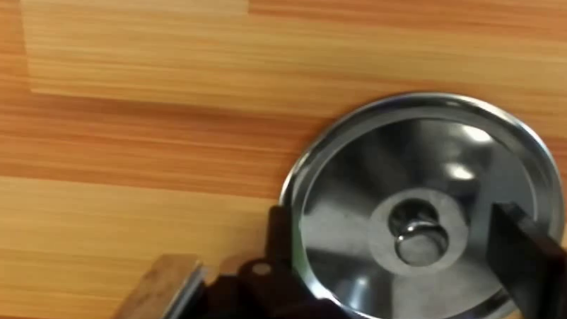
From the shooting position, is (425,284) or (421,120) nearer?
(421,120)

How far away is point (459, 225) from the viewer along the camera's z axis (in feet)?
0.580

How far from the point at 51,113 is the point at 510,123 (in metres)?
0.150

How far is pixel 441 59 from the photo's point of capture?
160 millimetres

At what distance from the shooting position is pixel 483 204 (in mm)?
174

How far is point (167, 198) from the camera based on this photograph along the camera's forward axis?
18.4 centimetres

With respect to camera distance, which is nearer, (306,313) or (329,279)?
(306,313)

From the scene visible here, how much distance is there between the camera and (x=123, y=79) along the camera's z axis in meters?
0.170

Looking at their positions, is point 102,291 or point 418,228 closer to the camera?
point 418,228

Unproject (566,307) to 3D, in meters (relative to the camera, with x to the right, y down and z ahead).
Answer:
(0.053, 0.028, 0.094)

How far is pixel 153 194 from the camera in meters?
0.184

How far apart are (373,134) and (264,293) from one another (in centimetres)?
7.5

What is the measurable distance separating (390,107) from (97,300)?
13.2 cm

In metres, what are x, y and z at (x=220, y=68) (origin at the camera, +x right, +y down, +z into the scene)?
(-0.020, -0.029, 0.166)

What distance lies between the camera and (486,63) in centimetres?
15.9

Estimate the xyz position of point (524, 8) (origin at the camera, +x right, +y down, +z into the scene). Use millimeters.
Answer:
(72, -45, 153)

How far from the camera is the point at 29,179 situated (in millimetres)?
185

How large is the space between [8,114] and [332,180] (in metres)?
0.110

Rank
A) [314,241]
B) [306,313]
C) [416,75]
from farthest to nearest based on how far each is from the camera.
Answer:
1. [314,241]
2. [416,75]
3. [306,313]

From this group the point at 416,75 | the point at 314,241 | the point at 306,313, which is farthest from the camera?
the point at 314,241

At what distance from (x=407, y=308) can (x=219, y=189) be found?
0.272 ft

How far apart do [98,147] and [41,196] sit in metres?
0.030

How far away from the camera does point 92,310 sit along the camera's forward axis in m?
0.203
